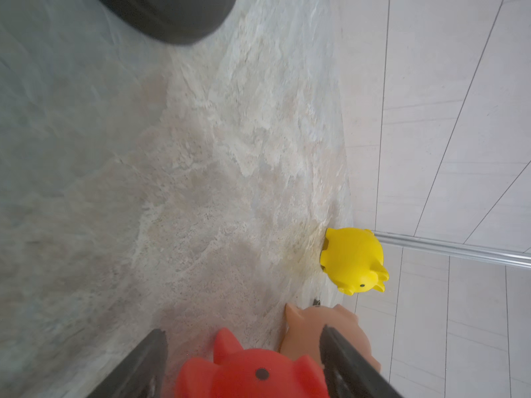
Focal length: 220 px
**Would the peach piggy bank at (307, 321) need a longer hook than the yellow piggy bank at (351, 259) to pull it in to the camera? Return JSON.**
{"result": "no"}

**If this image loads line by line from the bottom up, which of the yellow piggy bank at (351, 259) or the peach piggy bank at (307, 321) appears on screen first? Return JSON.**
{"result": "the peach piggy bank"}

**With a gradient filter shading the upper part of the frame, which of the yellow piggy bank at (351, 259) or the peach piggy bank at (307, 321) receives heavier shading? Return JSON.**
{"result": "the yellow piggy bank"}

